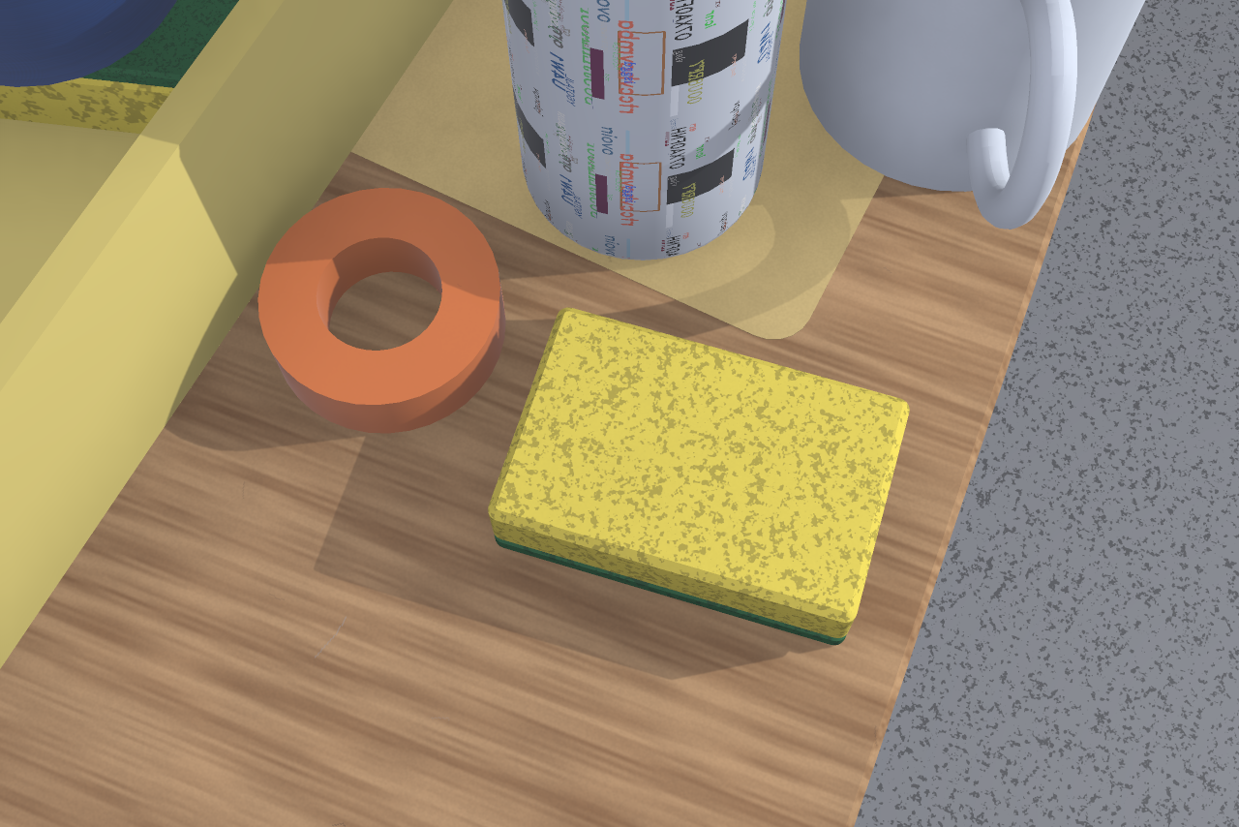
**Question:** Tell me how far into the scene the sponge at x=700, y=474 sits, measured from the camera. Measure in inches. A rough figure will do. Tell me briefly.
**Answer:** 15in.

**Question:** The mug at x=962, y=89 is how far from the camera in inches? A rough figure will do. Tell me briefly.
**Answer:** Maybe 15in.

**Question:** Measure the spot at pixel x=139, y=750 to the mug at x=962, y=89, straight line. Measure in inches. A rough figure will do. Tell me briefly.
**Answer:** Around 10in.

